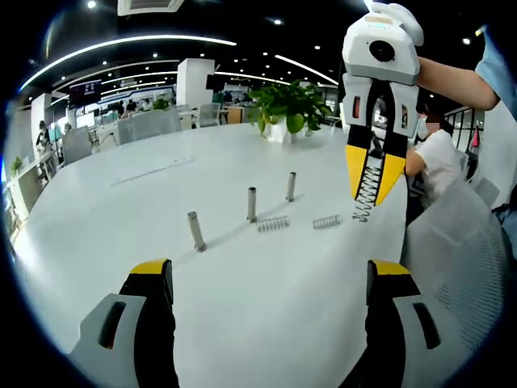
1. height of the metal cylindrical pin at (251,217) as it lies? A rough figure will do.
6 centimetres
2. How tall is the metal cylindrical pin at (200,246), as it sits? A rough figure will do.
6 centimetres
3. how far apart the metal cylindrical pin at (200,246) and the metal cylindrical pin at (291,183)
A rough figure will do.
19 centimetres
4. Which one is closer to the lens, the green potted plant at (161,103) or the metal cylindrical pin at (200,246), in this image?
the metal cylindrical pin
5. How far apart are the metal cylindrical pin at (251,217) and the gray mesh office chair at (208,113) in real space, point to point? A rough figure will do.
320 centimetres
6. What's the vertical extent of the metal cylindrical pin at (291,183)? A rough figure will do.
5 centimetres
